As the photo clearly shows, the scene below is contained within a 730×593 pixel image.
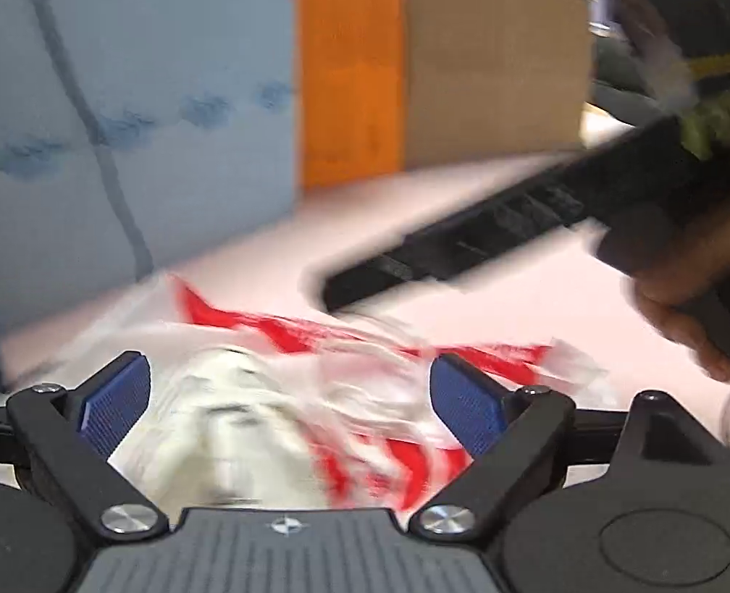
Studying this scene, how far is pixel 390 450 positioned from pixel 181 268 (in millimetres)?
291

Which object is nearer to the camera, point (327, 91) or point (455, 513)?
point (455, 513)

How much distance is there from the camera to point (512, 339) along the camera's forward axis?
417mm

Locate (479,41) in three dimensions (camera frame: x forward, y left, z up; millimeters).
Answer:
(738, -182, 372)

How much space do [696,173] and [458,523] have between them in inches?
5.81

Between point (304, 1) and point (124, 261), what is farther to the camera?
point (304, 1)

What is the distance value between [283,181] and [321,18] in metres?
0.22

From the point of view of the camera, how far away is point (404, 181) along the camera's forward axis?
73.4 cm

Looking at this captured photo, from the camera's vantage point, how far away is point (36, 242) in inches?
14.64

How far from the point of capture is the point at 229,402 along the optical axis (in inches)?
10.23

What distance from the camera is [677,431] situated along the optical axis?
0.09 metres

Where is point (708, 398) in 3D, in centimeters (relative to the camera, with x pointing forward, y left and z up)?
(34.7, -26.2, -8.3)

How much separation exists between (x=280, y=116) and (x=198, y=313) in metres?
0.25

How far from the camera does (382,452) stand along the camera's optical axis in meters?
0.31

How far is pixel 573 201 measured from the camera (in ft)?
0.49

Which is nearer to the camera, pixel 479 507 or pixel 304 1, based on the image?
pixel 479 507

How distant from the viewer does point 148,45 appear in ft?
1.28

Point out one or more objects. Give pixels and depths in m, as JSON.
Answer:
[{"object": "blurred shoe", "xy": [235, 434], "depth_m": 0.244}]
